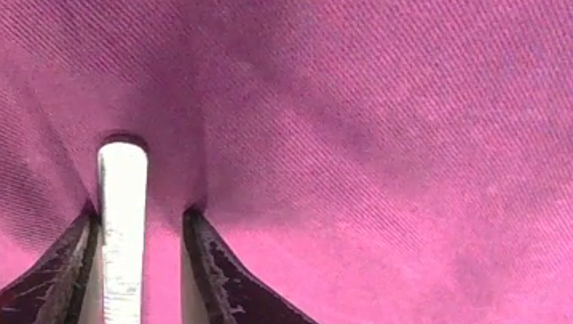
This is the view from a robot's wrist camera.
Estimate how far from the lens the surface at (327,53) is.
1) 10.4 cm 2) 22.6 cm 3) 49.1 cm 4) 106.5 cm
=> 1)
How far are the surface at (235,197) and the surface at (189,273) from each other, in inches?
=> 0.7 in.
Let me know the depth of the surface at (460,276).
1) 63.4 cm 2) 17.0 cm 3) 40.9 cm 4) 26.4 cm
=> 2)
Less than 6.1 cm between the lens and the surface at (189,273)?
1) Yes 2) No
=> 2)
